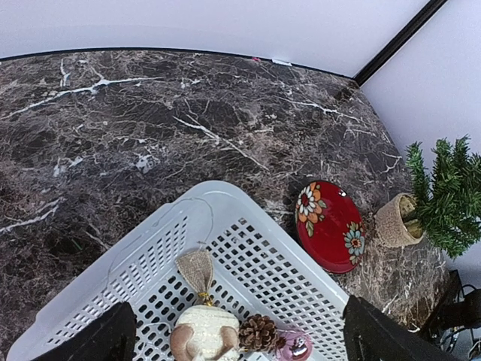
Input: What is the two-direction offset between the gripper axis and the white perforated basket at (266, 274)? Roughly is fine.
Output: Right 3 cm, then down 11 cm
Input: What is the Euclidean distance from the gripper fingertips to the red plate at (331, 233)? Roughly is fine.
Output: 34 cm
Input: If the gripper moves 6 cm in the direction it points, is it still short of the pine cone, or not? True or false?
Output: True
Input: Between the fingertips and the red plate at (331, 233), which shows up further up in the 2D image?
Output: The red plate at (331, 233)
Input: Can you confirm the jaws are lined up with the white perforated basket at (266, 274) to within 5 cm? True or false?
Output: False
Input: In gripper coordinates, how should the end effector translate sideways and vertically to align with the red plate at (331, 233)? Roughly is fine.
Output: Right 16 cm, then down 15 cm
